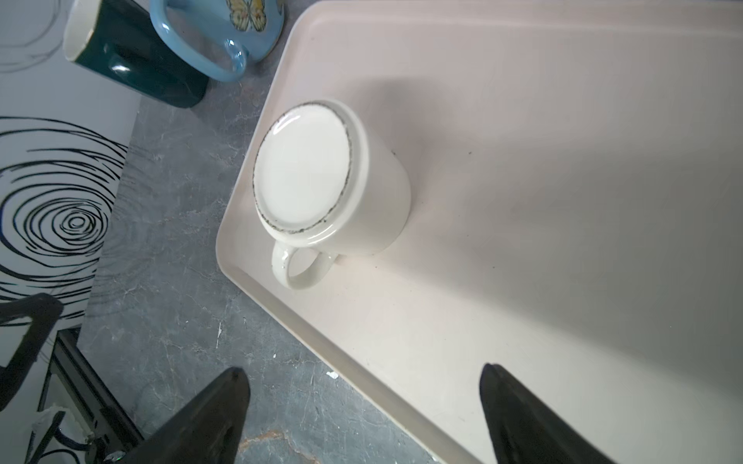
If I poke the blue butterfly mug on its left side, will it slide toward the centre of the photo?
yes
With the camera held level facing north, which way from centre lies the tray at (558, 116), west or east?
east
